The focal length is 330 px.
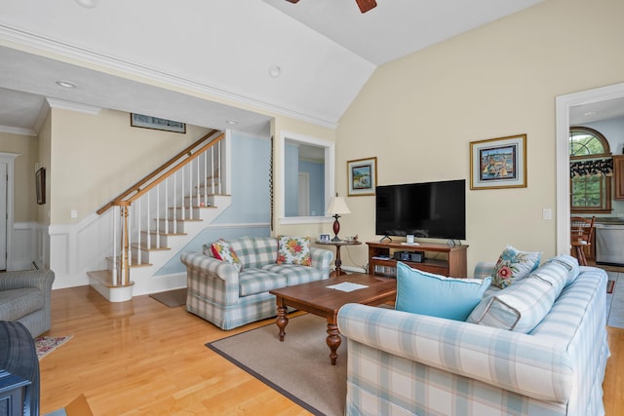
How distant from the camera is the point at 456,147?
4309 mm

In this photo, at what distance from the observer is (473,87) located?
4.16 m

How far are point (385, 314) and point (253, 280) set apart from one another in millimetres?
1991

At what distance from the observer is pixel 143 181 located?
5.43 m

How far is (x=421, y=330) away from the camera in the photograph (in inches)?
53.4

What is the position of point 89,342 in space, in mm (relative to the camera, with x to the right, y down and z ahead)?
(-1903, 1149, 2812)

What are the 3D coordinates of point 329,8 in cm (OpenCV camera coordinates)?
(19, -221, 364)

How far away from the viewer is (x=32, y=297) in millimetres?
2691

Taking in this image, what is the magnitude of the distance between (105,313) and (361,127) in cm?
434

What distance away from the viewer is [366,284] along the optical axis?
10.1 ft

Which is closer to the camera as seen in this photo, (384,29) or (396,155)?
(384,29)

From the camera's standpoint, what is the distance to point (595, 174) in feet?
22.0

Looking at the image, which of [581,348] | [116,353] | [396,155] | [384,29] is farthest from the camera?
[396,155]

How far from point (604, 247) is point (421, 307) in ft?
22.7

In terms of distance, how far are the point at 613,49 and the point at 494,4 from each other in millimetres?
1241

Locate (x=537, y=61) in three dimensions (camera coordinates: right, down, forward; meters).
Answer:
(2.52, -1.63, 3.68)

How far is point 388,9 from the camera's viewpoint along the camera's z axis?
3.66 m

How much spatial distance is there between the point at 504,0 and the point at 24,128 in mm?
7522

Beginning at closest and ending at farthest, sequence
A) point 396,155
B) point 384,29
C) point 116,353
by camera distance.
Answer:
point 116,353, point 384,29, point 396,155

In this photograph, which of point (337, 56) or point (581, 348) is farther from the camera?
point (337, 56)

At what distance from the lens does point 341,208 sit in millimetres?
4969

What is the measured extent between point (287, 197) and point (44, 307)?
4.21 metres

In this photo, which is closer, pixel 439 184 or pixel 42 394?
pixel 42 394
